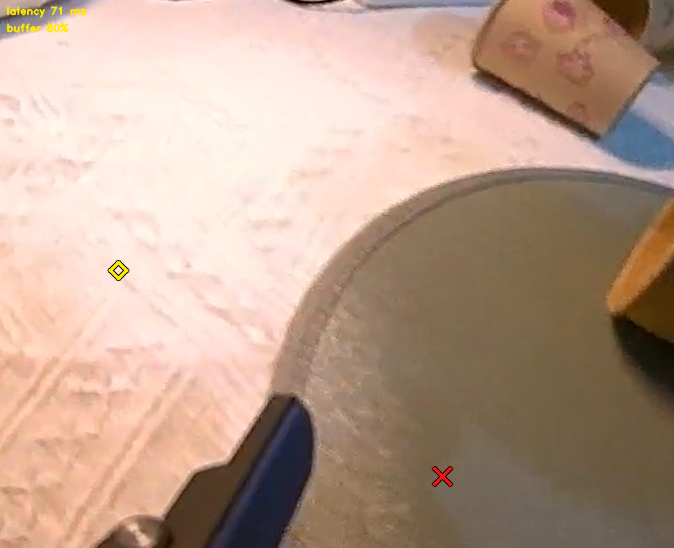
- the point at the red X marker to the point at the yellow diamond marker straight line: 11.5 centimetres
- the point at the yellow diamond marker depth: 19.4 centimetres
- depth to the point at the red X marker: 16.5 centimetres
